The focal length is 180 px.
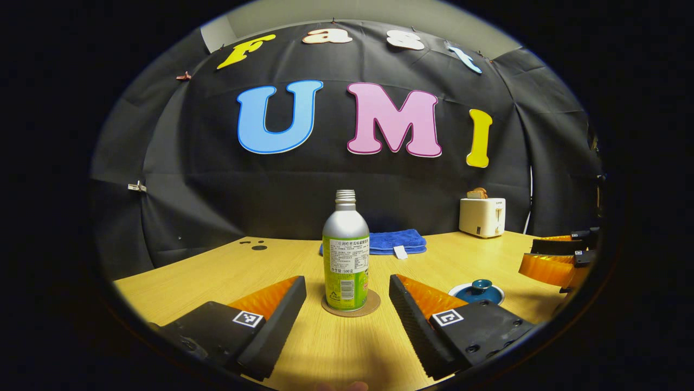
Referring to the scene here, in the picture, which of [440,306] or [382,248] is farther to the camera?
[382,248]

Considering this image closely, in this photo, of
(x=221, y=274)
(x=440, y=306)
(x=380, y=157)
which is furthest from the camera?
(x=380, y=157)

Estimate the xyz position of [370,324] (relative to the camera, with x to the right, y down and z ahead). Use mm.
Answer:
(35, 206, 188)

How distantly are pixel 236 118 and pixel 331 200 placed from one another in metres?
0.501

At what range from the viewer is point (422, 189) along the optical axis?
1.973ft

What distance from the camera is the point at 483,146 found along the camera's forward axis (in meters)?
0.599

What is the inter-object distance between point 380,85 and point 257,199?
649 millimetres

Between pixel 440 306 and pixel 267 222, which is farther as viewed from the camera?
pixel 267 222

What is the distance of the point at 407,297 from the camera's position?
0.310 ft

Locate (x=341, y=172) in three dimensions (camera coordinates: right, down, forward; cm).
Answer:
(-1.7, -9.7, 55.1)

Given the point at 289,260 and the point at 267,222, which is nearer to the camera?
the point at 289,260

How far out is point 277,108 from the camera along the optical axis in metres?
0.485

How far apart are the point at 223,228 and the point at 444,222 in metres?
0.889

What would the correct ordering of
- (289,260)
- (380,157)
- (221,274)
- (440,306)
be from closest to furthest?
(440,306) < (221,274) < (289,260) < (380,157)

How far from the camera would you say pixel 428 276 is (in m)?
0.327

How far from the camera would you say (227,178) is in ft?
1.669

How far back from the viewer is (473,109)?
566mm

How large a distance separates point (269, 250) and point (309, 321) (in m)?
0.352

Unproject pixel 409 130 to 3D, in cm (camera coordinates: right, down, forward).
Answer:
(22.3, -27.6, 54.1)

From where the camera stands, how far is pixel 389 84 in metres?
0.512

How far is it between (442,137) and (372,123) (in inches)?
11.60

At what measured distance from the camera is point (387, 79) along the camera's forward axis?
508 mm

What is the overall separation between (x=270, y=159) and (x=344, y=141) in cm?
24.9
